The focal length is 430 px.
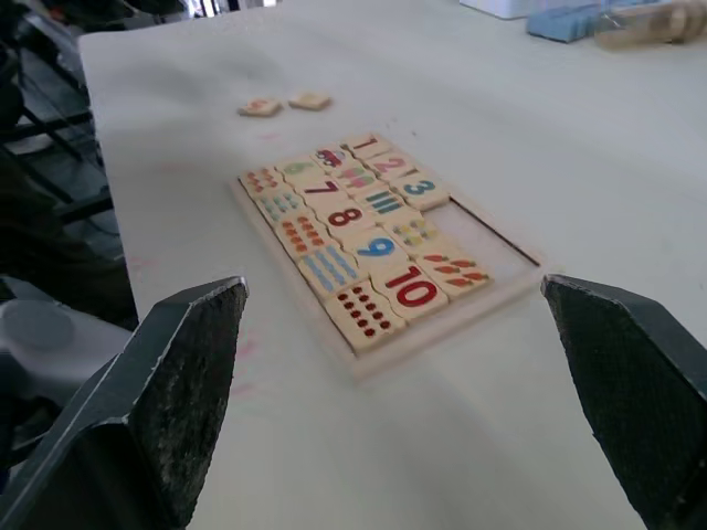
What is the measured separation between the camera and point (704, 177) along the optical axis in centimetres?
27.5

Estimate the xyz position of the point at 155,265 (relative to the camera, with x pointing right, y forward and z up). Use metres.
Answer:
(-0.119, 0.258, -0.002)

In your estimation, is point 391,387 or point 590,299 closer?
point 590,299

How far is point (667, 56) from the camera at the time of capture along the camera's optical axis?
17.04 inches

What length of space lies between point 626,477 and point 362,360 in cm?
12.8

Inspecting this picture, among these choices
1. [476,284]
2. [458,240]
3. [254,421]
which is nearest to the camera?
[254,421]

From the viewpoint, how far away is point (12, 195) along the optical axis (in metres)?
0.854

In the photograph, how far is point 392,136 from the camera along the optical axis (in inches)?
14.02

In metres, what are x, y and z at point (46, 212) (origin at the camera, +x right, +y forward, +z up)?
(-0.674, 0.937, 0.109)

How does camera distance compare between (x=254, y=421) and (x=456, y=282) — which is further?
(x=456, y=282)

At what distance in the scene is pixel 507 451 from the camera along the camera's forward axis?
0.520ft

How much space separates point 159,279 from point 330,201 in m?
0.116

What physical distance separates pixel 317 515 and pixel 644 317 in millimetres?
126

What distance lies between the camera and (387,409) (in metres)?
0.176

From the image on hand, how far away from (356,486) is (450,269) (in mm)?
118

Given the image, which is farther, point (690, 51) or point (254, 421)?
point (690, 51)

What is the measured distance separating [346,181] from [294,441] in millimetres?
185

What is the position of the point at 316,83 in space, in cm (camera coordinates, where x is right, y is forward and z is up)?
(-3.9, 45.8, 19.0)

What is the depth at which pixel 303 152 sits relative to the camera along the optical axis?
0.348 meters

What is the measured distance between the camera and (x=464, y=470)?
0.508ft

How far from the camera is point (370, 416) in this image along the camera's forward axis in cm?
17.4

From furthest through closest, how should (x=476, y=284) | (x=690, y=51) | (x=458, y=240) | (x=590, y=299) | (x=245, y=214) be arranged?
1. (x=690, y=51)
2. (x=245, y=214)
3. (x=458, y=240)
4. (x=476, y=284)
5. (x=590, y=299)

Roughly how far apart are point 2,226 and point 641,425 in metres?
1.094
